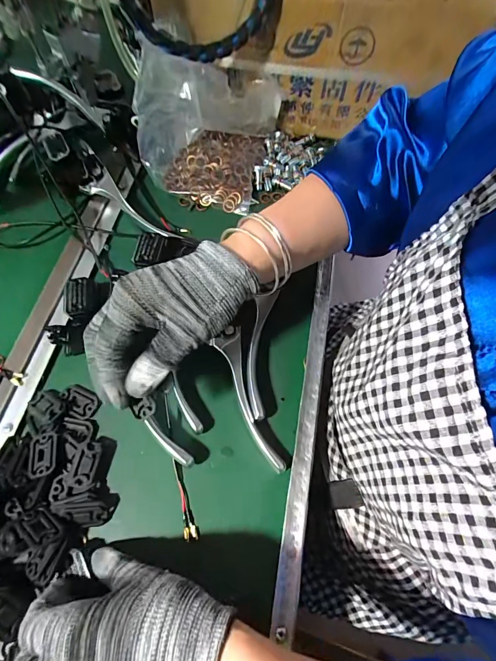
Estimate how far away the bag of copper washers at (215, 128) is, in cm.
43.2
